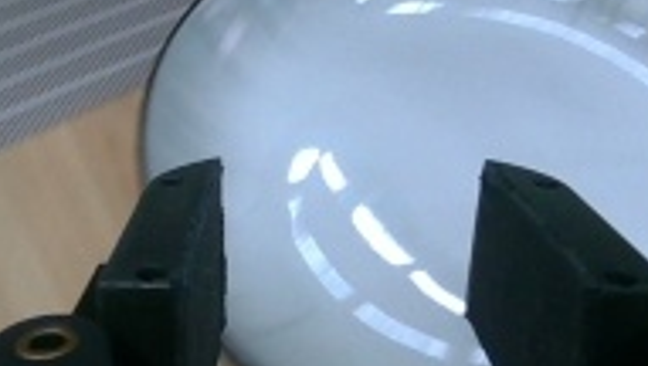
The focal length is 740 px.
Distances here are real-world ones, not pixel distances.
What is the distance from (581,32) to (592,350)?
0.18 meters

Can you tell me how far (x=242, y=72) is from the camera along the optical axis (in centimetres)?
20.7

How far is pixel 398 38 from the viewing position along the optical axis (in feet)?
0.76

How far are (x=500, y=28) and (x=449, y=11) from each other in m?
0.02

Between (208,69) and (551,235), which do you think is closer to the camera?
(551,235)

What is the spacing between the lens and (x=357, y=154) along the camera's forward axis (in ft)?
0.68

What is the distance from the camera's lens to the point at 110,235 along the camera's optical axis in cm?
20.0

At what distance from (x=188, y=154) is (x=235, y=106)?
26 mm

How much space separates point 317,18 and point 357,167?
5.1 cm

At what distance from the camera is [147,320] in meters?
0.07

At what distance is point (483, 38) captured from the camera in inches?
9.24

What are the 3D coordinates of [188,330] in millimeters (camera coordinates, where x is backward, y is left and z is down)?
(-73, 14, 15)

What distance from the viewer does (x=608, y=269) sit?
71mm

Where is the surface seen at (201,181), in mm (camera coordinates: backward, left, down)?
(-92, 16, 0)

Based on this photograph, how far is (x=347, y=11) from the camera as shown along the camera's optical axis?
22.9 centimetres

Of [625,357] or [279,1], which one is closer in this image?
[625,357]

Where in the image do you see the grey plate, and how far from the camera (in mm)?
(578,123), 221 mm
